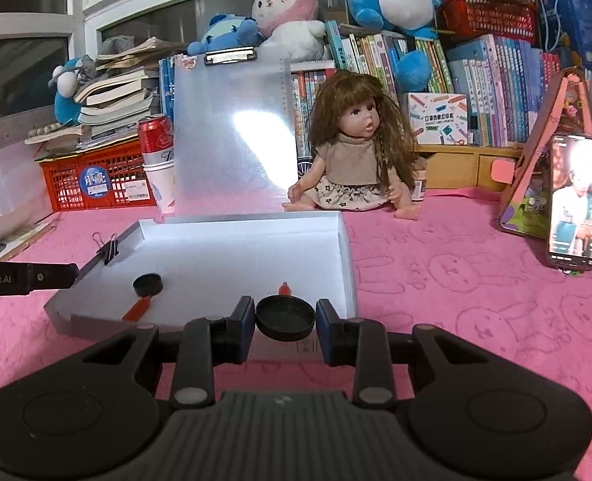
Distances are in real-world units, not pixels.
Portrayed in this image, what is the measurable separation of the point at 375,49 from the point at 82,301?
63.9 cm

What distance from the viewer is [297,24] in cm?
53.7

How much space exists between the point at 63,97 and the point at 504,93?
0.982 m

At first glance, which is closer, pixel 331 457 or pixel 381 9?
pixel 331 457

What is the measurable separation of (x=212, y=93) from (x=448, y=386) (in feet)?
1.926

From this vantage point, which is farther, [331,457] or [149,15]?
[149,15]

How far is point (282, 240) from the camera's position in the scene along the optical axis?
0.410 m

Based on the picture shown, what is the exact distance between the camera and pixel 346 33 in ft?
1.687

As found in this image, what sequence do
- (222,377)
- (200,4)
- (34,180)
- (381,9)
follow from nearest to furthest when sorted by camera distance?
(222,377) → (381,9) → (34,180) → (200,4)

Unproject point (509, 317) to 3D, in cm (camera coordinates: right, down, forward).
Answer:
(20.4, 7.5, 24.5)

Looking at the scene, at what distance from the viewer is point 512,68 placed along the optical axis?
0.455m

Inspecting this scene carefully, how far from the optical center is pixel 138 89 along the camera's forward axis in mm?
508

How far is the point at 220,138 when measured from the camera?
53.3 cm

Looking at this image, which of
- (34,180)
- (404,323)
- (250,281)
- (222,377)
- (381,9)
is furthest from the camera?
(34,180)

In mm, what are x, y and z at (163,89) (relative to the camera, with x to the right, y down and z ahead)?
(-261, -298, 534)

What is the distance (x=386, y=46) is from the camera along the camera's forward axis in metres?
0.518

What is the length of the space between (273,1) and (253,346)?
653 millimetres

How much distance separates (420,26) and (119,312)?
720 millimetres

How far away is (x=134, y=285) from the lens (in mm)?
316

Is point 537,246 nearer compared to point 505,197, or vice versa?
point 537,246

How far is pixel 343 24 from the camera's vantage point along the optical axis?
0.512m

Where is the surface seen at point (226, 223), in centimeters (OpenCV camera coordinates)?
(-9.6, -2.3, 42.9)

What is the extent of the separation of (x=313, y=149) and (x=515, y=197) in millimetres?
335
